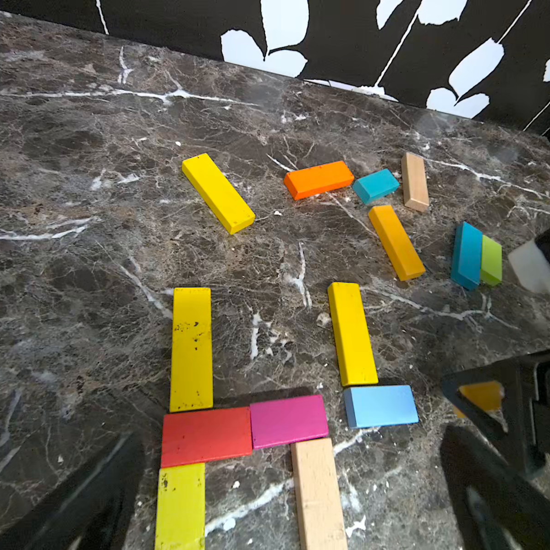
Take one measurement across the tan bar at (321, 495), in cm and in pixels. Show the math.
True size ≈ 3.2 cm
Opposite edges: (296, 499), (339, 493)
Apparent size = √((339 - 296)² + (499 - 493)²) = 43 px
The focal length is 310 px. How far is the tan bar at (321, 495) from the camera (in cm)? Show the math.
Depth = focal length × true size / apparent size = 310 × 3.2 / 43 = 23.1 cm
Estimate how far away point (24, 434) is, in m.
0.196
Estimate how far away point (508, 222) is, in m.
0.474
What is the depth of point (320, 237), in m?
0.346
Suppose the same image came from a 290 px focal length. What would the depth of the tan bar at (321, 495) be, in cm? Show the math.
Depth = focal length × true size / apparent size = 290 × 3.2 / 43 = 21.6 cm
